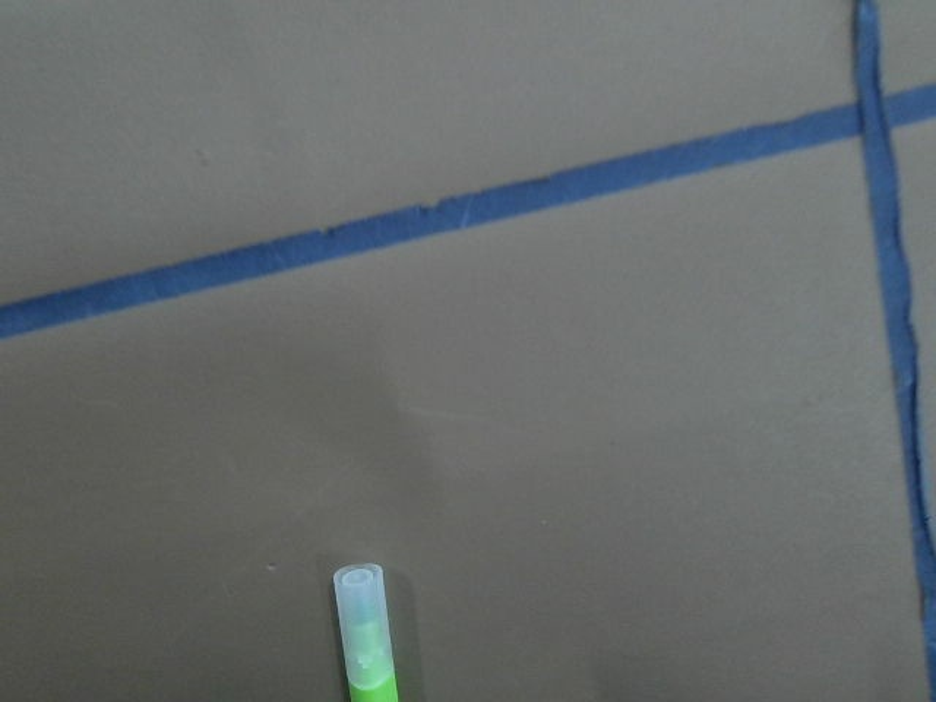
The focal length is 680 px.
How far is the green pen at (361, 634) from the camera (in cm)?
22.7
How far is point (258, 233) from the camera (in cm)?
20.6
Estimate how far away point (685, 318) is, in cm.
21.5
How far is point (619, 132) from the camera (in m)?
0.204
